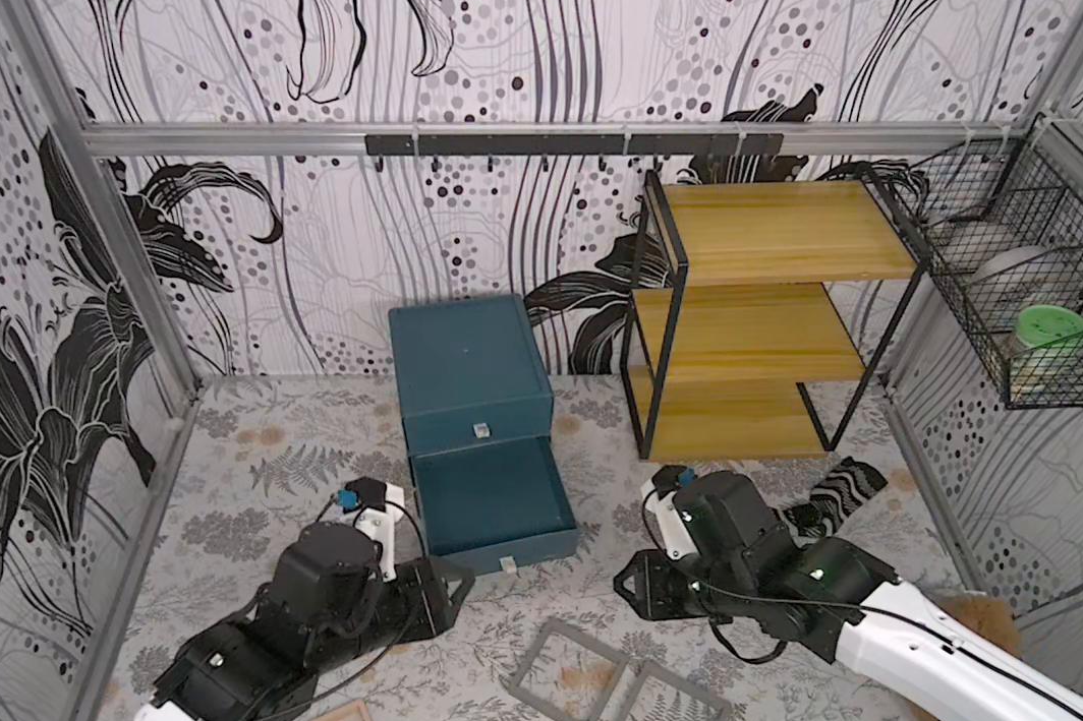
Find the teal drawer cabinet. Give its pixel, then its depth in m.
(447, 354), 0.966 m
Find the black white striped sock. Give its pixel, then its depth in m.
(848, 481), 1.071 m
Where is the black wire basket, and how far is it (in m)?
(1053, 285), 0.911 m
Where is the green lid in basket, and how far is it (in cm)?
(1036, 325), 80.5 cm
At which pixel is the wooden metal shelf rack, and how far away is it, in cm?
(733, 309), 107.5 cm
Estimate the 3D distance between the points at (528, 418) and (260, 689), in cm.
52.4
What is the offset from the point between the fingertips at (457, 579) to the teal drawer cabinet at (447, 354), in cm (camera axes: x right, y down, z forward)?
-2.8, -24.9, 24.1
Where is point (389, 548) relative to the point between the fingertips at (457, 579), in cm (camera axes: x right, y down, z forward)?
-5.3, -4.1, -8.4
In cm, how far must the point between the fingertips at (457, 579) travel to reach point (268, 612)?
22.6
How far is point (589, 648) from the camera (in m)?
0.940
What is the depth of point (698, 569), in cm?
66.4
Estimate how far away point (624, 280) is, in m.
1.127
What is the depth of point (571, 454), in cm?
113.6
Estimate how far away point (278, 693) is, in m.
0.500
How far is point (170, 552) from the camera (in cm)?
103.2
